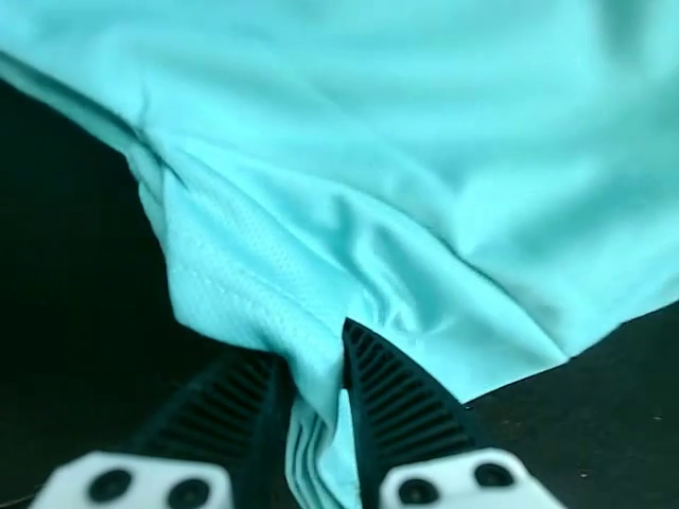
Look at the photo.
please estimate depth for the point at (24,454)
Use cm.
Close to 17.0 centimetres.
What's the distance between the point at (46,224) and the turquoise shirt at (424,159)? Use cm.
Roughly 11.8 centimetres.
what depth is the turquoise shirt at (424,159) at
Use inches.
I'd estimate 5.7 inches.
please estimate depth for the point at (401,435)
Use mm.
It's 86 millimetres away.
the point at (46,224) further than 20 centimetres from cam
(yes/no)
No
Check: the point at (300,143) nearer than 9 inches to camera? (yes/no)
Yes
